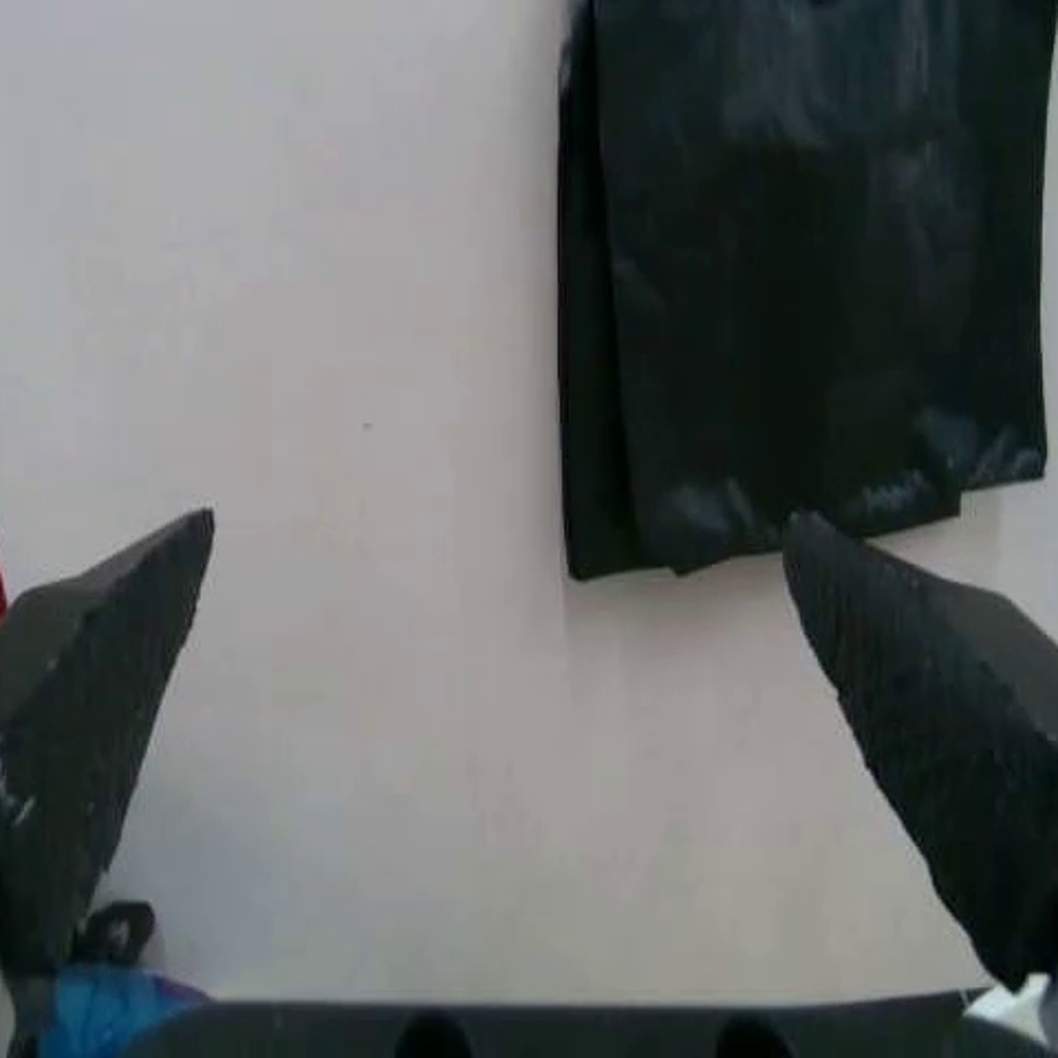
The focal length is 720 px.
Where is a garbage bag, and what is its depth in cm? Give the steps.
Location: (803, 181)
Edges: (560, 289), (1039, 289)
Apparent span = 1039 - 560 = 479 px
True span ≈ 32.1 cm
Depth = focal length × true span / apparent span = 720 × 32.1 / 479 = 48.3 cm
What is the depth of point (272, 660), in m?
0.547
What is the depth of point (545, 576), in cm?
54.0
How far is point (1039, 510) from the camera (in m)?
0.546
